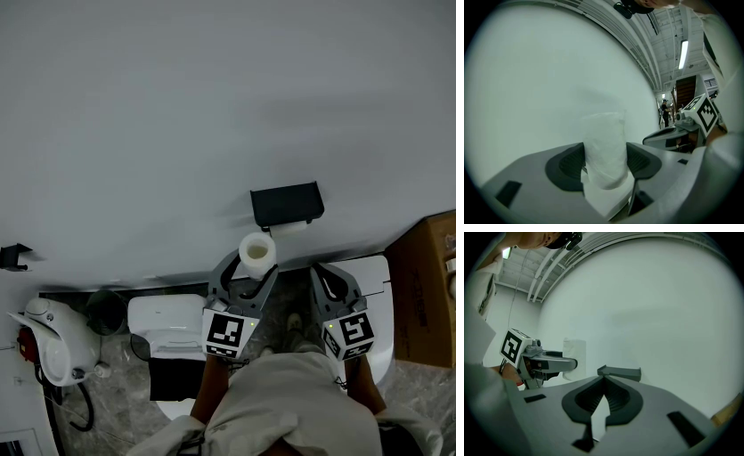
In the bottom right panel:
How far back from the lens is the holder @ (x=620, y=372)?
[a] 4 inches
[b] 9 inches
[b]
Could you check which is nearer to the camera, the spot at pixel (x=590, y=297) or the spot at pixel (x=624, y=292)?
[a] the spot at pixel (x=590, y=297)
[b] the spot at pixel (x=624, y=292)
[b]
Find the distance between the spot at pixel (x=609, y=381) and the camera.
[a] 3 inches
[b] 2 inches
[a]
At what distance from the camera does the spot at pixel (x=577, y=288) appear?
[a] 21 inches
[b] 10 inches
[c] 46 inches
[a]
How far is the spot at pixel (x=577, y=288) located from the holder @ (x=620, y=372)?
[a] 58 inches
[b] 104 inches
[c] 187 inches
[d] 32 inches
[d]
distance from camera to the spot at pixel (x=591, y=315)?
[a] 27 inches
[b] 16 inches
[b]
